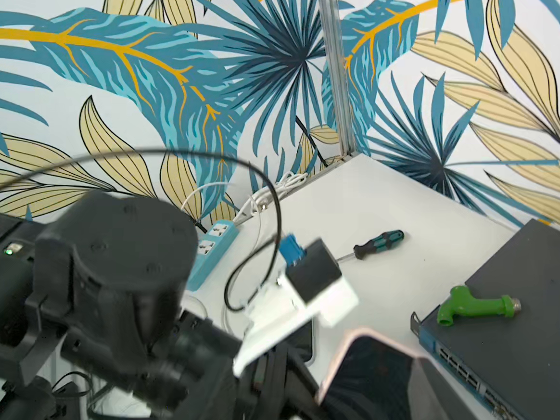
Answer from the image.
The estimated depth of the spot at pixel (399, 0) from the camera is 57.2cm.
From where the picture was taken, the spot at pixel (538, 137) is about 46.4cm away.
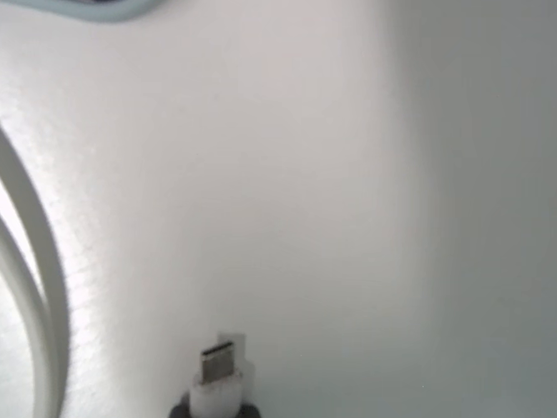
The estimated depth of the spot at pixel (285, 369) from the camera is 9.7cm.
From where the picture was taken, the spot at pixel (231, 227) is about 8.5cm away.
